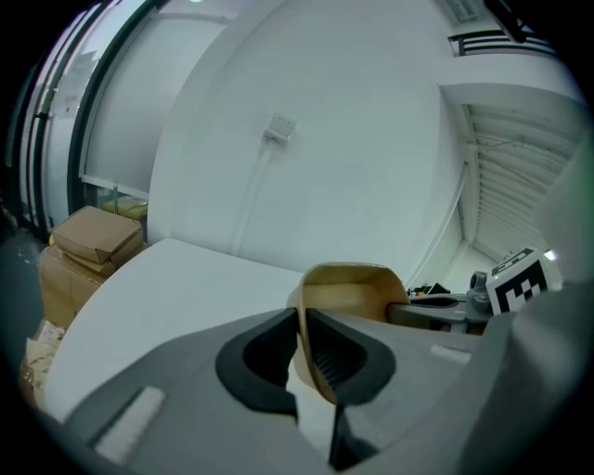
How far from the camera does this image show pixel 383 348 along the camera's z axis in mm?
48

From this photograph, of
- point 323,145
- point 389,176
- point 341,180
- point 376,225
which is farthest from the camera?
point 376,225

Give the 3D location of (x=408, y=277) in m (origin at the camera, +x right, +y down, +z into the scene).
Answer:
(1.232, 0.434, 1.281)

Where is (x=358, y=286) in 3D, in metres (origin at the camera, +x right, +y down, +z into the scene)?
(0.082, 0.064, 0.174)

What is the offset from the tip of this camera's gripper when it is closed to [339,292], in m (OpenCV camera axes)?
(0.043, 0.012, 0.050)

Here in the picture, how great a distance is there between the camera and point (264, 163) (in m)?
0.44

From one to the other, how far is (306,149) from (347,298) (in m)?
0.50

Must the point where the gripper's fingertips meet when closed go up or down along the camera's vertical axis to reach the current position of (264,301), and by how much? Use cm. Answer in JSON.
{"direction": "down", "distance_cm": 13.2}

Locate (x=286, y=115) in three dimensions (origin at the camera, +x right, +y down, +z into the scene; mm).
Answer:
(-37, -416, 381)

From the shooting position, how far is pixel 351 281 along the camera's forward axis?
6.69 inches

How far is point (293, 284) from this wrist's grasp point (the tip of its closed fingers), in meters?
0.42

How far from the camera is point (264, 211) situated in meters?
0.51

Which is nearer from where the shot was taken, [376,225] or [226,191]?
[226,191]

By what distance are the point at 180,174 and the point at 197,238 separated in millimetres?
236

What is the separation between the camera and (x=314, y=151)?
0.47m

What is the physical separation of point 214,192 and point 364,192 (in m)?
0.63

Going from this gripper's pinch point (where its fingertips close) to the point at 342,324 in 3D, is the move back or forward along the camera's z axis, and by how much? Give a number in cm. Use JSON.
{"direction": "back", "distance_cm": 3.2}

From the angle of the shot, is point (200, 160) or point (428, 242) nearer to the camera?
point (200, 160)

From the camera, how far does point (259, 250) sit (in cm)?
56.9

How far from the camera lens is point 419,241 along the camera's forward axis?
40.35 inches

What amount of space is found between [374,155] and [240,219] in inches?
25.32

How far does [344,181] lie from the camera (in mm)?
555

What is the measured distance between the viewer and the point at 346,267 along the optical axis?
0.498ft

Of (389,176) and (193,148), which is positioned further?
(389,176)

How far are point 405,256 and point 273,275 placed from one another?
1.13 metres

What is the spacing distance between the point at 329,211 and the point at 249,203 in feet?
1.10

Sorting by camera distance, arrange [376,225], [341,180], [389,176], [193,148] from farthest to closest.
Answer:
[376,225] → [389,176] → [341,180] → [193,148]
